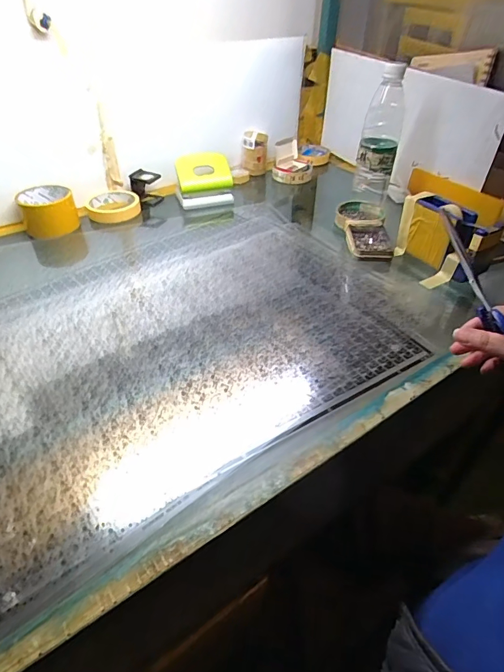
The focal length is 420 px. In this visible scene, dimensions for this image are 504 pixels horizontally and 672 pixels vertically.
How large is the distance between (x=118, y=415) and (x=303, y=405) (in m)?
0.182

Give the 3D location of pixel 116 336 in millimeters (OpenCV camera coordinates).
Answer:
(-160, 1, 492)

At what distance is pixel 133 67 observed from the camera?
4.008 ft

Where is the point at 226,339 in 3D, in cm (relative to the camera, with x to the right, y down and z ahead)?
(-3.0, 0.4, 48.9)

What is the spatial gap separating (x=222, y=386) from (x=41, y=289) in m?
0.312

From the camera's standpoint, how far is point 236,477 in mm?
360

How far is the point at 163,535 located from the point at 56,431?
14.7 cm

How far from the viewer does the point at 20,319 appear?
513 mm

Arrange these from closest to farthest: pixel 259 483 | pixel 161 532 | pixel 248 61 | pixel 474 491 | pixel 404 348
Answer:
pixel 161 532 → pixel 259 483 → pixel 404 348 → pixel 248 61 → pixel 474 491

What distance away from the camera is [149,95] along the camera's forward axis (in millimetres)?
1286

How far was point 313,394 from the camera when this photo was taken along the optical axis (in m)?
0.431

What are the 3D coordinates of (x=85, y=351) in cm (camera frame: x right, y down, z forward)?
(-18.8, 1.8, 47.1)

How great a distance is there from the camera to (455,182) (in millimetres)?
754

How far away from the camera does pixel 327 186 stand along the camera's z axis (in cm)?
98.6

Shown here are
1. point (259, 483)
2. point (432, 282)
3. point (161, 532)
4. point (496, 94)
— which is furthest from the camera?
point (496, 94)

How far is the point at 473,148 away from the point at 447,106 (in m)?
0.083

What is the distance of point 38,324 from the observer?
1.661 ft

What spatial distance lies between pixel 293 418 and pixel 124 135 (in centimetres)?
142.3

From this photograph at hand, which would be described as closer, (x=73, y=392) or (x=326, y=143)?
(x=73, y=392)

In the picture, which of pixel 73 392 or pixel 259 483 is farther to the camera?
pixel 73 392

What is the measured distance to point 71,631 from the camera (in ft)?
0.914

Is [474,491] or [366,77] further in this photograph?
[474,491]

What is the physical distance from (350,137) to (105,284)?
2.429 ft
